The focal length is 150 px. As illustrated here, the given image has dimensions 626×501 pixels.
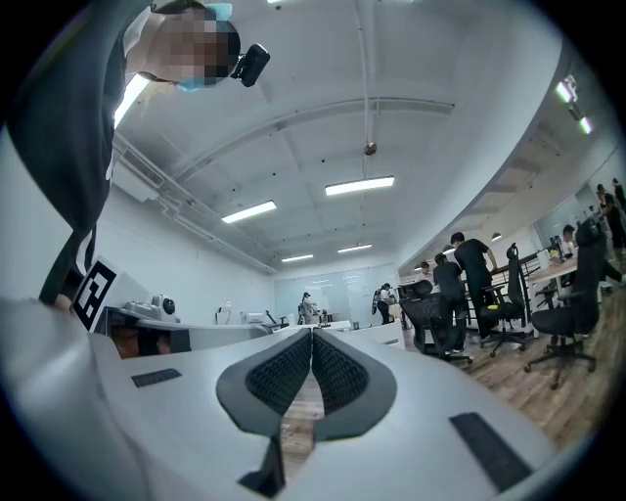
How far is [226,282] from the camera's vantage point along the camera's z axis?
3942 mm

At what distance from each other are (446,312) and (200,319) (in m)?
4.384

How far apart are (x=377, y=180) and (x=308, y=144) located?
1.372 meters

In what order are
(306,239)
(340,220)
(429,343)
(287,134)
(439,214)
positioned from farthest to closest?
1. (306,239)
2. (340,220)
3. (439,214)
4. (287,134)
5. (429,343)

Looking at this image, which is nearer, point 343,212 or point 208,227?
point 208,227

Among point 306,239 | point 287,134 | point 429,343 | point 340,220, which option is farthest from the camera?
point 306,239

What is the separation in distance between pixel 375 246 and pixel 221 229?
18.708 ft

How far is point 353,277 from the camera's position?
5691 millimetres

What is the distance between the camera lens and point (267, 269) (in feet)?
19.014

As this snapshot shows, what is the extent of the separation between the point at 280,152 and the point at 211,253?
10.354 ft

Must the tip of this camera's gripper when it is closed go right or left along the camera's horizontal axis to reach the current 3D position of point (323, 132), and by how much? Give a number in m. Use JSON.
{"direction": "right", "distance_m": 0.170}

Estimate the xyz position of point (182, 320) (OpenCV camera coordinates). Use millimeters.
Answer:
(-2794, 1389, 2355)

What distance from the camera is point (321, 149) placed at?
2.385 meters

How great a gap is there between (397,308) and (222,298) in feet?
16.426

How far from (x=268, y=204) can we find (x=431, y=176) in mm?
3499

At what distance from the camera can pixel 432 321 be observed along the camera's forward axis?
1144mm

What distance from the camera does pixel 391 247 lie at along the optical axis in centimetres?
576.5

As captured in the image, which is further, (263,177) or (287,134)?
(263,177)

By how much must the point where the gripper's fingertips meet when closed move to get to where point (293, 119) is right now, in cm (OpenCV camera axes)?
(-28.2, -203.9, 159.0)

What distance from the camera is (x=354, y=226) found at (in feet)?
17.040

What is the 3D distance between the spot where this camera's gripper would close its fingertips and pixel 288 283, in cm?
618.2

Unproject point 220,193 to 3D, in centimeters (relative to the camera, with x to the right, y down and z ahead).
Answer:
(-222.5, -148.3, 302.2)

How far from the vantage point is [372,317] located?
16.813ft

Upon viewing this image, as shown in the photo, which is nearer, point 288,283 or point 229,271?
point 229,271

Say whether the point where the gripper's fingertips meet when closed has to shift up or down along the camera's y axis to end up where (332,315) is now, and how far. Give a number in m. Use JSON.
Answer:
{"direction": "down", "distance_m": 2.253}

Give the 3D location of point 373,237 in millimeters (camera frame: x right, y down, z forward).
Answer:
(2544, -767, 6009)

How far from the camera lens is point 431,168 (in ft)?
7.856
